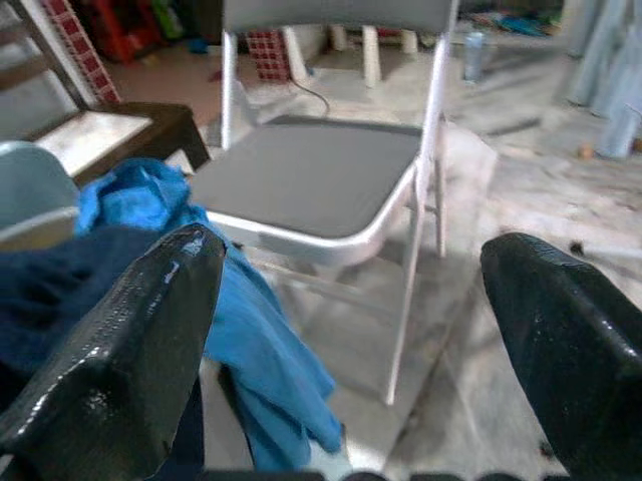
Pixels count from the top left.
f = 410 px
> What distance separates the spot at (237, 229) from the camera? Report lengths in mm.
About 595 mm.
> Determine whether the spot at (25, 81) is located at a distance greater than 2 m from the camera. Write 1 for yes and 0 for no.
0
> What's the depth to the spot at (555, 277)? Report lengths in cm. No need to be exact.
About 7 cm from the camera.
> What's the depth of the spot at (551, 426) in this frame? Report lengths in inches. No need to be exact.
Depth: 3 in.
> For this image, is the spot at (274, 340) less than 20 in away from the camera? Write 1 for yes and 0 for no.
1
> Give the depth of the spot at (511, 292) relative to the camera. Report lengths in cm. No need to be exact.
Close to 9 cm.
